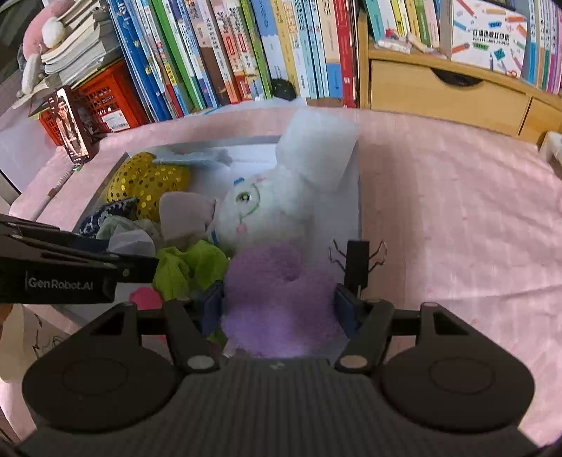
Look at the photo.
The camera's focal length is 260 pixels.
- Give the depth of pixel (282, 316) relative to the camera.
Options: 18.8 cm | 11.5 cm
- 11.5 cm
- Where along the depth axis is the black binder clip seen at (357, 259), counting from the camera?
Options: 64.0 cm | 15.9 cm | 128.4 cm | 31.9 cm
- 15.9 cm
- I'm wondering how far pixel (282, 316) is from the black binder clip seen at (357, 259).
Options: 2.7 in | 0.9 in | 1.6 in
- 2.7 in
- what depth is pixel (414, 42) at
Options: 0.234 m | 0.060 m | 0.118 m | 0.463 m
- 0.234 m
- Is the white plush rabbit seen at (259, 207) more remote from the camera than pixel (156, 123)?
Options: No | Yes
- No
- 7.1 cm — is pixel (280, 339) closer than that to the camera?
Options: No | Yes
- No
